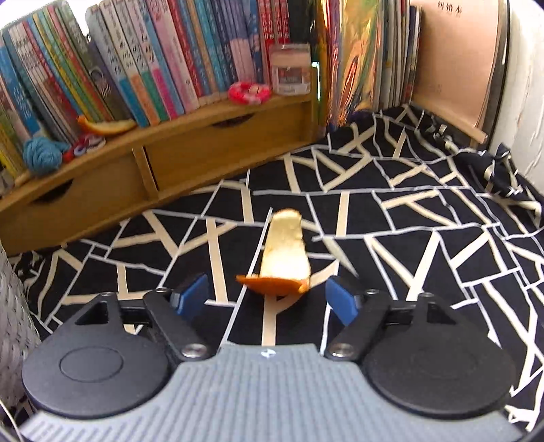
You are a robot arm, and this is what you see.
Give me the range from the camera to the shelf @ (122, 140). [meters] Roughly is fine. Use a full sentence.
The estimated depth of the shelf @ (122, 140) from the camera is 0.24 m.
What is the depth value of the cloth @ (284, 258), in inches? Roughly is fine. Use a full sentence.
The cloth @ (284, 258) lies at roughly 8 in from the camera.
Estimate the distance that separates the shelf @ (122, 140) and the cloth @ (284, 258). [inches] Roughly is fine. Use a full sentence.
Taking depth into account, the shelf @ (122, 140) and the cloth @ (284, 258) are 8 in apart.
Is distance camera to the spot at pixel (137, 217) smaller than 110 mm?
no
